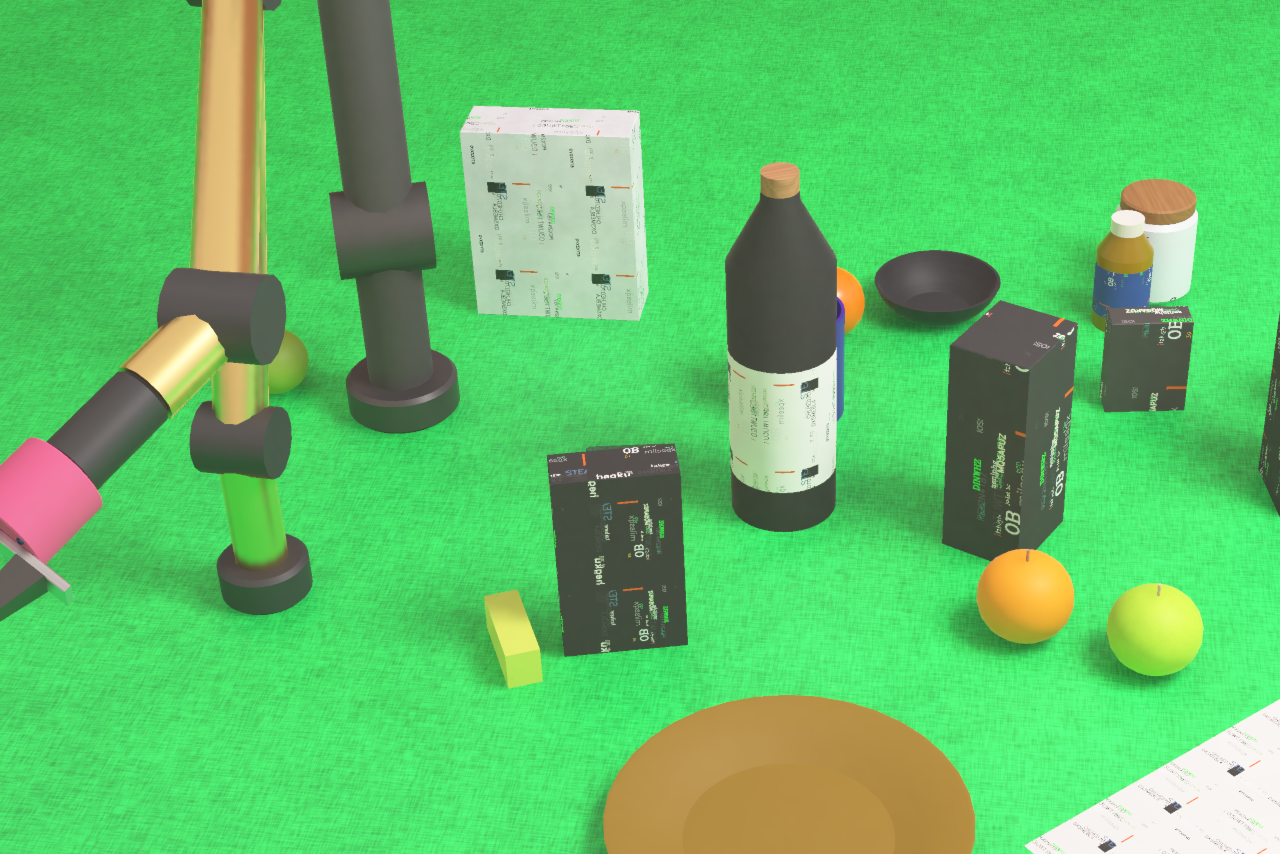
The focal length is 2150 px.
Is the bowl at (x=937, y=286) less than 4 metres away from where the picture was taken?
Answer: Yes
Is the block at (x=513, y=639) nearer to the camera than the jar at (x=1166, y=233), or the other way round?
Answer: The block.
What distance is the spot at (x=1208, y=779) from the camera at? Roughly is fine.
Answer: The depth is 1.5 metres.
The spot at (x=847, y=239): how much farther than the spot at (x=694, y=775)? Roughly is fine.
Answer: Estimated 0.7 metres.
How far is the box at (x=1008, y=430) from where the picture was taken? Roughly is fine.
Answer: The box at (x=1008, y=430) sits about 1.7 metres away.
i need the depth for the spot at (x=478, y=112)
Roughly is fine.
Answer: The depth is 2.0 metres.
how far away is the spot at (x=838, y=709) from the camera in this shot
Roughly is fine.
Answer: Maybe 1.6 metres.
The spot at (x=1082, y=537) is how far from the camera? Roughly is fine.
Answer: The depth is 1.8 metres.
